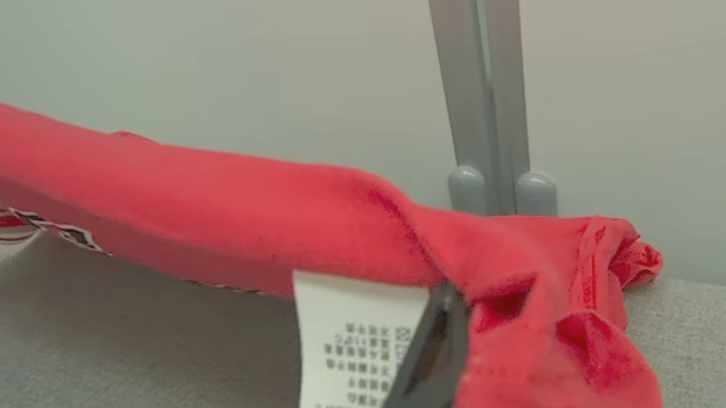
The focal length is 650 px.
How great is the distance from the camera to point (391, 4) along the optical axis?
568mm

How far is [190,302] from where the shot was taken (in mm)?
331

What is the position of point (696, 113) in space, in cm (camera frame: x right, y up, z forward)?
(25.9, 7.1, 48.4)

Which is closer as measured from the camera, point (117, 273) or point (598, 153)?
point (117, 273)

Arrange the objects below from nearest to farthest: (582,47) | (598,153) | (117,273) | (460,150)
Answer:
(117,273)
(582,47)
(598,153)
(460,150)

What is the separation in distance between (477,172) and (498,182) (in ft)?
0.073

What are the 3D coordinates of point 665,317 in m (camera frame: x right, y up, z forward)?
(0.132, -0.049, 0.268)

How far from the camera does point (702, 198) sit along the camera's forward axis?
522mm

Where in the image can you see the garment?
(200,208)

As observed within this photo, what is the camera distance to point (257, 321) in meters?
0.311

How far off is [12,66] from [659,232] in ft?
2.630

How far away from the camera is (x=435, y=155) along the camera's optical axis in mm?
642

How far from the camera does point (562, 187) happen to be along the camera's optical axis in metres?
0.587

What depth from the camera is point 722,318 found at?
262mm

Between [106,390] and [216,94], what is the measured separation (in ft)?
1.611

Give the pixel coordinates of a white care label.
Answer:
(345, 353)

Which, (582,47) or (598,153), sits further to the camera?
(598,153)

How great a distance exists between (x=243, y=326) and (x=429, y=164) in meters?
0.375

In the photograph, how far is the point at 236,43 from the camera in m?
0.682
